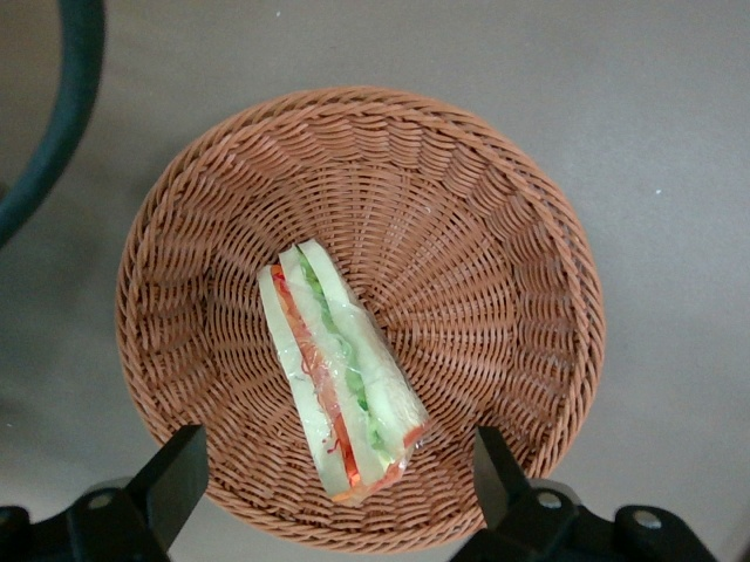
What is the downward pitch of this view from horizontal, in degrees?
77 deg
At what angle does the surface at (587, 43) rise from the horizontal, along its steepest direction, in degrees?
0 deg
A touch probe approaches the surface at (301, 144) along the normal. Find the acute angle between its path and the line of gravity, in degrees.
61 deg
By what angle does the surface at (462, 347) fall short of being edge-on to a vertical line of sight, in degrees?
83 deg
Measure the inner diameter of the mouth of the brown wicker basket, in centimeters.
27.2 centimeters
